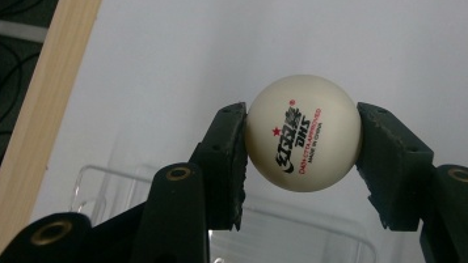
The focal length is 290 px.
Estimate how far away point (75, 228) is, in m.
0.05
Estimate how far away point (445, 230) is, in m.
0.06
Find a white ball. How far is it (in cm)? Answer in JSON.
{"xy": [302, 121], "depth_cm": 7.2}
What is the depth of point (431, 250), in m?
0.06
